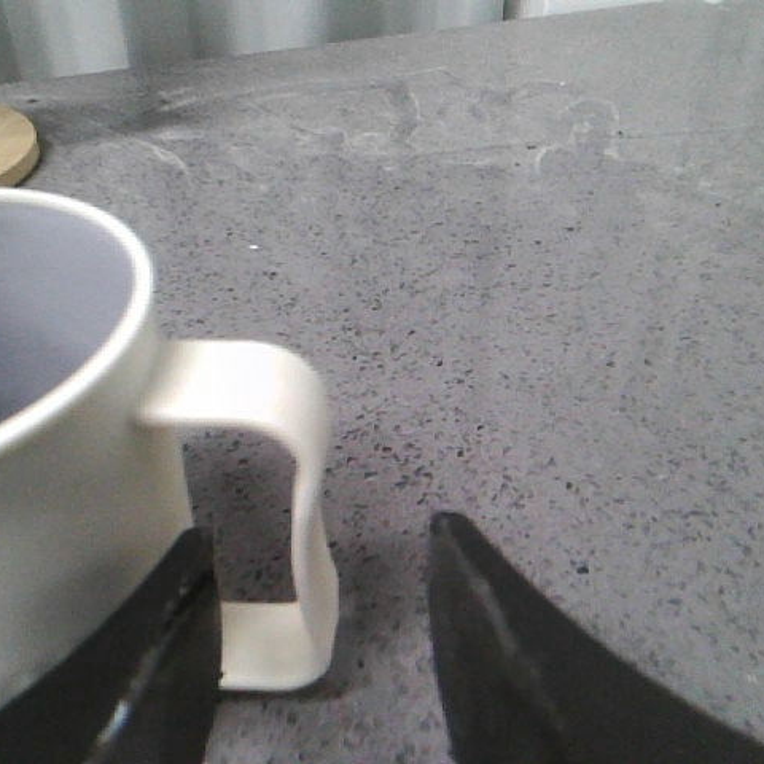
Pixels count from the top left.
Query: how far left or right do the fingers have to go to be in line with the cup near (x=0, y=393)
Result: Left: 6.7 cm
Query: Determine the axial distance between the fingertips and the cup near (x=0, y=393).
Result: 5.3 cm
